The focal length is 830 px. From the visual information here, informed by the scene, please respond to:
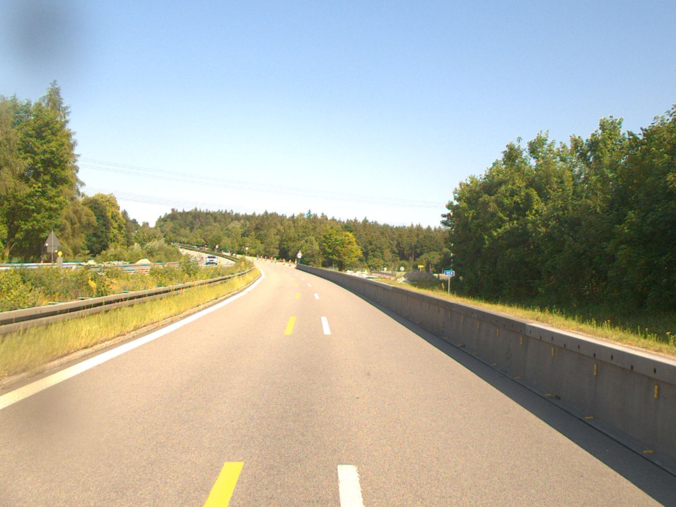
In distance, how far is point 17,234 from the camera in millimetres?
59828

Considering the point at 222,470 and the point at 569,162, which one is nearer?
the point at 222,470

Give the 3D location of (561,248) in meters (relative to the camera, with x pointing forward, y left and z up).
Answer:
(39.65, -10.72, 0.24)

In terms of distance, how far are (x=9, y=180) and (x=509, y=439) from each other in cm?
5202

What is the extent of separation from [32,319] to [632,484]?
32.3ft

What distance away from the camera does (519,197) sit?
46.5 metres

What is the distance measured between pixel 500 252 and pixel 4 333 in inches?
1714

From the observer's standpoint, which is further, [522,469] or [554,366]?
[554,366]

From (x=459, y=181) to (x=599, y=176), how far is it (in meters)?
32.0

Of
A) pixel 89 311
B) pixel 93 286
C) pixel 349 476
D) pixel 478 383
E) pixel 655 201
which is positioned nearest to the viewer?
pixel 349 476

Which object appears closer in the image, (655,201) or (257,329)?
(257,329)

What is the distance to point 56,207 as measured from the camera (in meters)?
59.9

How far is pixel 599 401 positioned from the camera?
8221mm

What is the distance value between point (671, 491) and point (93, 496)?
3.88 metres

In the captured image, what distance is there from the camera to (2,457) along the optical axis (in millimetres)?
6488

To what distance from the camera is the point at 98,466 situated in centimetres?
628

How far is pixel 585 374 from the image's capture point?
28.6 feet

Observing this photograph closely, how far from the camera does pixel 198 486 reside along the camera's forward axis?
5757 millimetres

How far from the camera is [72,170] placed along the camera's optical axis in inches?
2793

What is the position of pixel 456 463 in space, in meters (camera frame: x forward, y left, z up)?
(6.37, -0.91, -1.54)

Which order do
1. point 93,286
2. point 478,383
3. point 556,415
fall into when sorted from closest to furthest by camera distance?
point 556,415, point 478,383, point 93,286

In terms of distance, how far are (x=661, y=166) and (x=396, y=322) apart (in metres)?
14.6

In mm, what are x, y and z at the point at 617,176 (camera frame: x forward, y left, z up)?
(34728, -11743, 3081)
